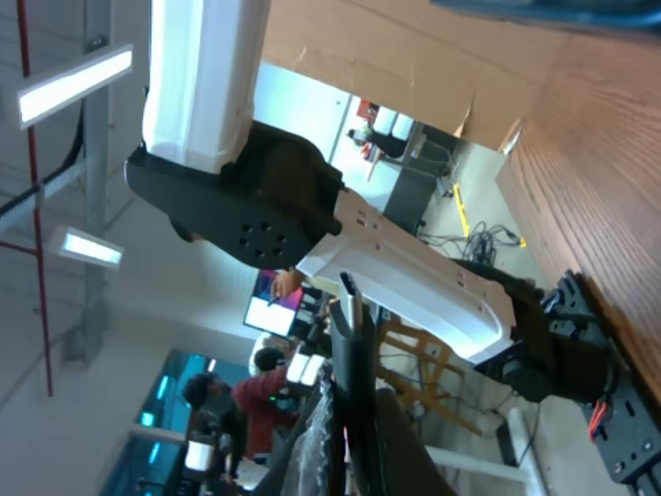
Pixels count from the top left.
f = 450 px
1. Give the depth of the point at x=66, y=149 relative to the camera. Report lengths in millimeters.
around 2859 mm
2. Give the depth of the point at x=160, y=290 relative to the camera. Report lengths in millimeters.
around 3523 mm
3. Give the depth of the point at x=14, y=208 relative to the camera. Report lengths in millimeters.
around 2366 mm
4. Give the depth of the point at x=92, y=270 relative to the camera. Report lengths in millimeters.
around 3257 mm
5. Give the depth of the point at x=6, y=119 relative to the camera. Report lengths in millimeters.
around 2033 mm
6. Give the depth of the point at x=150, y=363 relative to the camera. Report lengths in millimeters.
around 3680 mm
